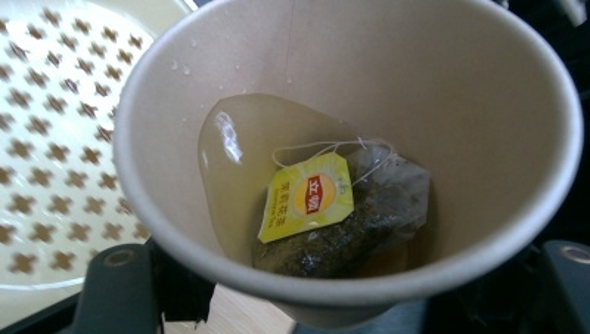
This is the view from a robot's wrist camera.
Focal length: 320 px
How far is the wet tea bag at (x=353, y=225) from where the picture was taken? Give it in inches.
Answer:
Close to 4.1 inches.
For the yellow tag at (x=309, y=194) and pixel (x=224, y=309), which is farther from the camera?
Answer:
It would be pixel (x=224, y=309).
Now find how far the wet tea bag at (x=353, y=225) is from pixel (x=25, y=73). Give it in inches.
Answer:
I'd say 9.8 inches.
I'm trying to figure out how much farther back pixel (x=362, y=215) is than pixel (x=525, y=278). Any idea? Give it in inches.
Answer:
I'd say 1.4 inches.
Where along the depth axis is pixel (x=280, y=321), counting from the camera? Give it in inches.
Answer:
It's about 10.4 inches away.
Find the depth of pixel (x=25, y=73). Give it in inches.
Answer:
Roughly 8.7 inches.
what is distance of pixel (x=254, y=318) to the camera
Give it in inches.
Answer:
Close to 10.0 inches.
